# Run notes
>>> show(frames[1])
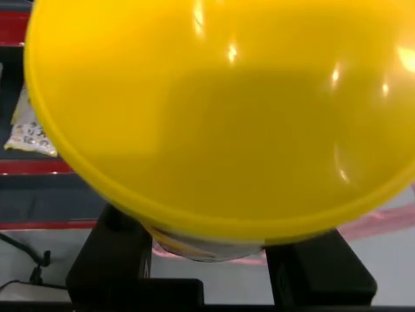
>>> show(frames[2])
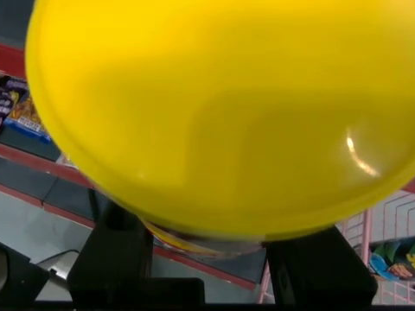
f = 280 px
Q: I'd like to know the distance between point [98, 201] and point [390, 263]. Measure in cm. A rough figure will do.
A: 93 cm
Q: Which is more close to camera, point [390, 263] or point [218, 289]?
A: Point [390, 263]
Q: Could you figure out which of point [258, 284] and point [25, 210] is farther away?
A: Point [25, 210]
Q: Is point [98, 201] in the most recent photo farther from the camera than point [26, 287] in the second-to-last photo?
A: Yep
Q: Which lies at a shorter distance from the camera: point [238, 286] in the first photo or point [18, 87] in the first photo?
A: Point [18, 87] in the first photo
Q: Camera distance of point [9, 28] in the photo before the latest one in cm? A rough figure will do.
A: 33 cm
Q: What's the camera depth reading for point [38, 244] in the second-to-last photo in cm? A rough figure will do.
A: 101 cm
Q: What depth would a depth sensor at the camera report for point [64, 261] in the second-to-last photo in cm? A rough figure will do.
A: 101 cm
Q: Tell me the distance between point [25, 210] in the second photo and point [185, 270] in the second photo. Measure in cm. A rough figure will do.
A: 70 cm
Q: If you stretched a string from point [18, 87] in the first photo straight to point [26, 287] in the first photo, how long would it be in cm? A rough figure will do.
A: 60 cm
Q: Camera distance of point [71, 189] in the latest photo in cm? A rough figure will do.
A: 110 cm
